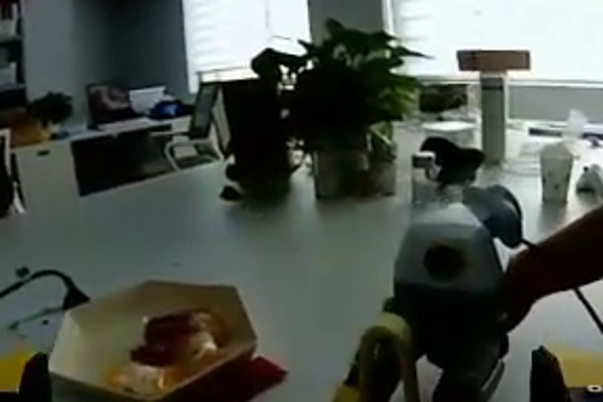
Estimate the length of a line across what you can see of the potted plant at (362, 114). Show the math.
True size: about 32.6 cm
Opposite edges: (324, 41), (393, 173)
Size in pixels = sqrt((393 - 324)^2 + (173 - 41)^2) = 149 px
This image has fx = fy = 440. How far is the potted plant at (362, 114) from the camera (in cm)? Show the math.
Depth = focal length * true size / size in pixels = 440 * 32.6 / 149 = 96.3 cm
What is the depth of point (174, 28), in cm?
413.6
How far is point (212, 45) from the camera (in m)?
3.857
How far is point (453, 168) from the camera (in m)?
0.869
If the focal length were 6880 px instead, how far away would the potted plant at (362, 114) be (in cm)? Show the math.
Depth = focal length * true size / size in pixels = 6880 * 32.6 / 149 = 1505.3 cm
